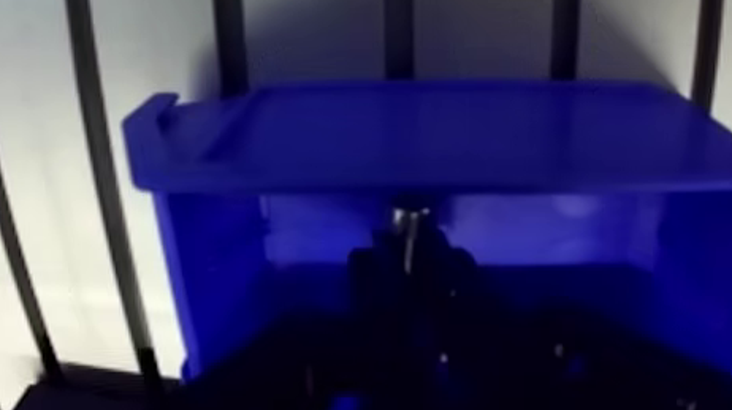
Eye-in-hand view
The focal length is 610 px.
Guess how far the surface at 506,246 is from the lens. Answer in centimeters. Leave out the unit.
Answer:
19.9
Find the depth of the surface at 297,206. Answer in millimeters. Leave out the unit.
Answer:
196
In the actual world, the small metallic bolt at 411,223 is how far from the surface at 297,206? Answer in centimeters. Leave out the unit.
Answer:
4.3
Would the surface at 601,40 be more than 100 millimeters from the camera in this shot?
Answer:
Yes.
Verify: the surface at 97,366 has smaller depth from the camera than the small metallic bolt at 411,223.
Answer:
No.
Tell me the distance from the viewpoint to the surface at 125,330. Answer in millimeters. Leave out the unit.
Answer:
225
